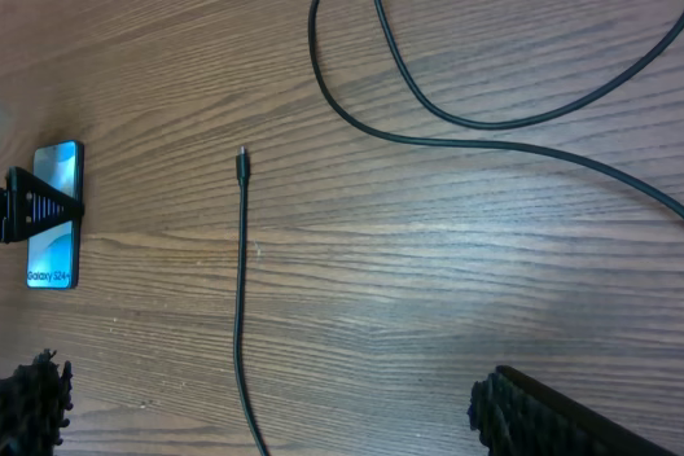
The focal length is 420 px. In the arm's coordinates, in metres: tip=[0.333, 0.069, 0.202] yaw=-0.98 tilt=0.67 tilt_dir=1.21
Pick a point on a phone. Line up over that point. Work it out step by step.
Phone: at (57, 159)
Going straight down, the gripper lands at: (414, 310)
Offset right in the image: about -0.367 m
Offset up in the image: about 0.145 m
Image right, in the arm's axes = (cos(yaw), sin(yaw)) = (cos(-0.98), sin(-0.98)) = (0.557, -0.830)
Image up, in the arm's axes = (-sin(yaw), cos(yaw)) = (0.830, 0.557)
Move = offset right * image right + offset up * image up = -0.367 * (0.557, -0.830) + 0.145 * (0.830, 0.557) = (-0.084, 0.385) m
Target = tip + move = (0.333, 0.069) + (-0.084, 0.385) = (0.249, 0.454) m
Distance to move = sqrt((-0.084)^2 + 0.385^2) = 0.394 m
Already lined up (within 0.02 m)? 0.394 >= 0.02, so no
